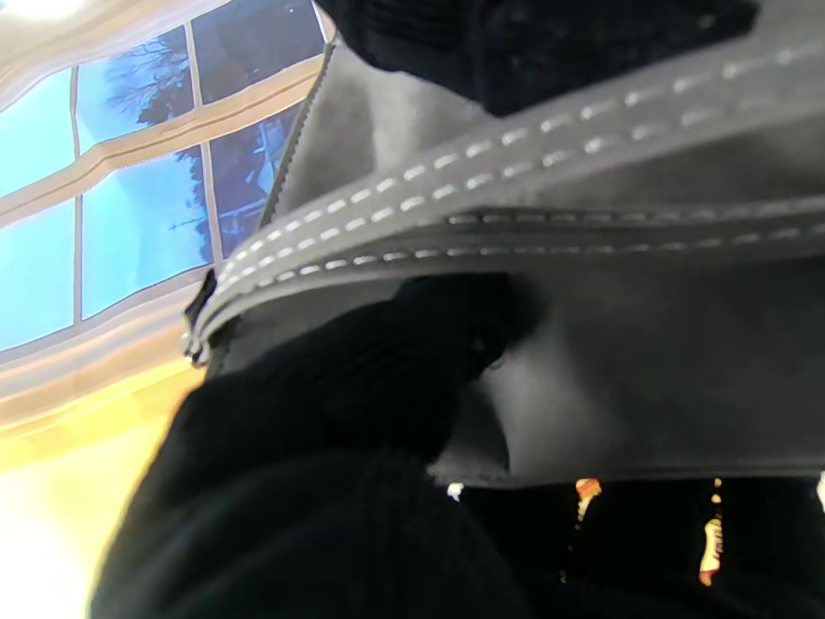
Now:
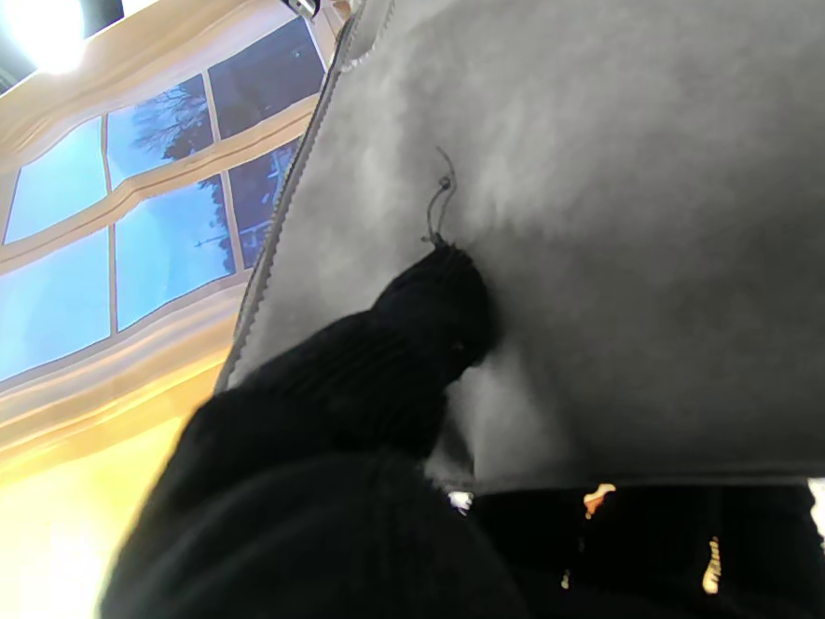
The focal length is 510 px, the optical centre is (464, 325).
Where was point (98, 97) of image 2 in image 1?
[70, 44]
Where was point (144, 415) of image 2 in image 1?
[110, 418]
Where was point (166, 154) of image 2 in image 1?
[141, 117]
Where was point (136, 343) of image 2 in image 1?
[102, 335]
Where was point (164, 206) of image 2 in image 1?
[137, 179]
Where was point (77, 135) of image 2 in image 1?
[45, 88]
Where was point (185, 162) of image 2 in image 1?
[162, 129]
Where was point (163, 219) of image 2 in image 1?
[135, 194]
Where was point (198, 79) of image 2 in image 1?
[179, 32]
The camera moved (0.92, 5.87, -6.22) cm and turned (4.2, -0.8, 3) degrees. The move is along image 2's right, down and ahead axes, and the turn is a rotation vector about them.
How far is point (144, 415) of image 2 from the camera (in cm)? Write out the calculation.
Same point in image 1: (110, 418)
Lens distortion: small
Without the rotation = (110, 418) rotated by (-4.2, 0.8, -3) degrees = (121, 475)
Shift in y = 475 - 415 = 60 px
Pixels from centre = 475 - 325 = 150 px
Depth = (focal length × move down - pixels from centre × move ahead) / shift = (510 × 5.87 - 150 × (-6.22)) / 60 = (2993.7 - (-933)) / 60 = 3926.7 / 60 = 65.4 cm
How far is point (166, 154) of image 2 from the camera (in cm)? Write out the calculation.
Same point in image 1: (141, 117)
Lens distortion: small
Without the rotation = (141, 117) rotated by (-4.2, 0.8, -3) degrees = (150, 177)
Shift in y = 177 - 154 = 23 px
Pixels from centre = 177 - 325 = -148 px
Depth = (focal length × move down - pixels from centre × move ahead) / shift = (510 × 5.87 - (-148) × (-6.22)) / 23 = (2993.7 - 920.56) / 23 = 2073.14 / 23 = 90.1 cm
